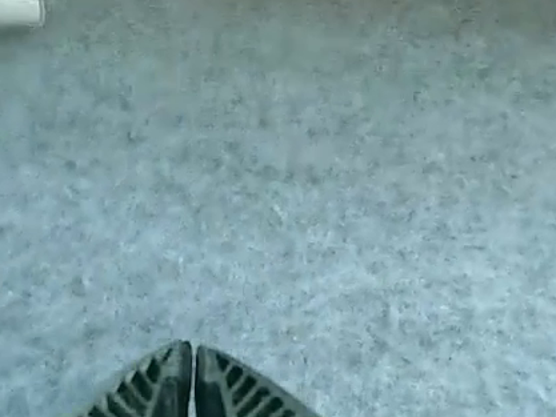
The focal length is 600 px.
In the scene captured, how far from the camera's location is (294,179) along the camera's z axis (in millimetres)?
266

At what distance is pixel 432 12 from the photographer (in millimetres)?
359

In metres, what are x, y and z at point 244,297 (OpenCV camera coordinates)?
(-0.013, 0.034, 0.225)

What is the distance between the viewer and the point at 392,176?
273 millimetres

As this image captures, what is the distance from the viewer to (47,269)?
0.732 ft

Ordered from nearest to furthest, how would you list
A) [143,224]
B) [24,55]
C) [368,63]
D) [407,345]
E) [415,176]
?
[407,345], [143,224], [415,176], [24,55], [368,63]

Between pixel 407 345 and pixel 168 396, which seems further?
pixel 407 345

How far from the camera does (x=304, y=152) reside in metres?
0.277

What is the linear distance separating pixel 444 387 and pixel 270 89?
0.535ft

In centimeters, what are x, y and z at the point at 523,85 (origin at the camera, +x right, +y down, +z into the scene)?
(12.5, -6.3, 32.4)

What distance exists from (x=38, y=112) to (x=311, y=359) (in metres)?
0.169

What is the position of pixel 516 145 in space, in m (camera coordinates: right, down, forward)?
(0.112, -0.029, 0.294)

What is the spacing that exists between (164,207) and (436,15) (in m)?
0.206

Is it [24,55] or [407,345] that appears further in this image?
[24,55]

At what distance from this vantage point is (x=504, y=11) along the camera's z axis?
0.367m

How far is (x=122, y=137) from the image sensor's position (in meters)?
0.271

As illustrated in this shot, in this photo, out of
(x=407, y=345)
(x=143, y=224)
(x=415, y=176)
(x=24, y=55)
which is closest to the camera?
(x=407, y=345)

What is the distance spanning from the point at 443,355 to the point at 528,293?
0.048 m

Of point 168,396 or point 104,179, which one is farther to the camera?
point 104,179

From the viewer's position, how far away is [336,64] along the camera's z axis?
1.049ft

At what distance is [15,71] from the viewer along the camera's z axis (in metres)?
0.291

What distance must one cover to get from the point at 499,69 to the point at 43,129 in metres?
0.233

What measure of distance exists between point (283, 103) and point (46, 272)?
139mm
